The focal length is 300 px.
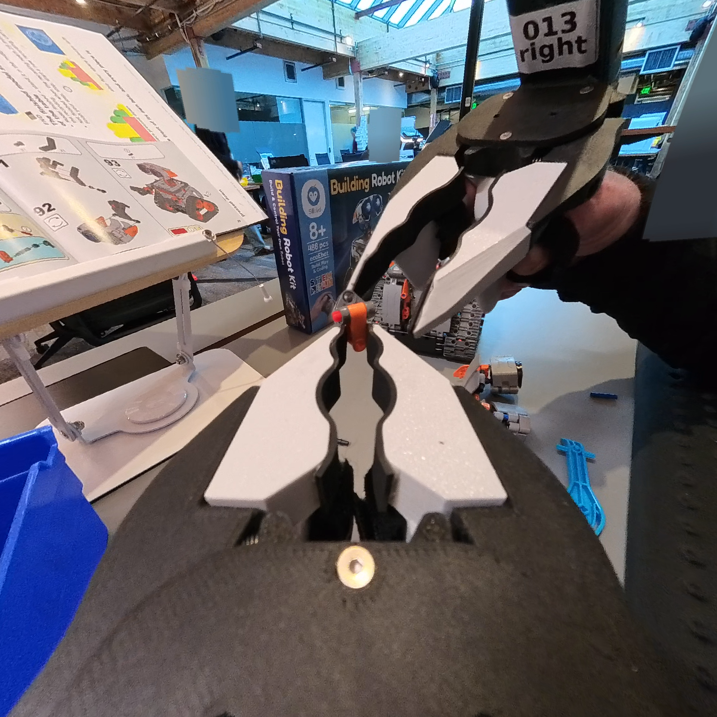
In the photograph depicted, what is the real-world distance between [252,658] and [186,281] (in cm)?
35.5

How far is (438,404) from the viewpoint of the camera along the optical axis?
0.087 meters

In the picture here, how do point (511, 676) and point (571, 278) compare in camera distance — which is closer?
point (511, 676)

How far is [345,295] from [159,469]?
268mm

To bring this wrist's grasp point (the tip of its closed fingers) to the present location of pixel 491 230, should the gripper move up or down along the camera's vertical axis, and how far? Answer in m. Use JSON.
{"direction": "up", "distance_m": 0.041}

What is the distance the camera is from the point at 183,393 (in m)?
0.360

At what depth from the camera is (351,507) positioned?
24.2 centimetres

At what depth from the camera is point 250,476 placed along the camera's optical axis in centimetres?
6.8

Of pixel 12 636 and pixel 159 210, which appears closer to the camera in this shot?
pixel 12 636

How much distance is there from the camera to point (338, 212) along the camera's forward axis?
1.433 ft

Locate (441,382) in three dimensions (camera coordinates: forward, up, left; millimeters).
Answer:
(96, -8, -27)

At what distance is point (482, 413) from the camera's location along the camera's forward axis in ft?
0.276

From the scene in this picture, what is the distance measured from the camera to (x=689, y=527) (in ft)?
0.657

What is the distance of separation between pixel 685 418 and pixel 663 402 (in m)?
0.021

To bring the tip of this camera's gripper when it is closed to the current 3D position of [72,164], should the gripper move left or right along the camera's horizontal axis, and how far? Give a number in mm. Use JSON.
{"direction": "left", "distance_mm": 248}

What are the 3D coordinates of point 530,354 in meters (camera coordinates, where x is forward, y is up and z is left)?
(0.407, 0.005, -0.233)

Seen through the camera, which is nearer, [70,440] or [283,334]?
[70,440]

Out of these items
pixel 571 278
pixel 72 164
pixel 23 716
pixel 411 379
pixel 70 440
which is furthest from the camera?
pixel 70 440

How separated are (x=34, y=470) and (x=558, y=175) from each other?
12.02 inches

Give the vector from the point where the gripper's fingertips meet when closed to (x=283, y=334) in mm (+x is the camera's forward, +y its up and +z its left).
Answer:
(341, 24, 123)

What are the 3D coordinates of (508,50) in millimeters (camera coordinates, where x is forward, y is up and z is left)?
(4876, 4997, -2424)

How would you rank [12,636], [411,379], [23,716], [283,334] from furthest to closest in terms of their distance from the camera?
[283,334]
[12,636]
[411,379]
[23,716]

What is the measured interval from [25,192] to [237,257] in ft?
12.442

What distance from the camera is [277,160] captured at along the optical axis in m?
3.354

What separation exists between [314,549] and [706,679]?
0.761 ft

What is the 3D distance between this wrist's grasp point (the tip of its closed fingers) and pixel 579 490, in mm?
228

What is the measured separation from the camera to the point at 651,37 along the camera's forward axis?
455.7 cm
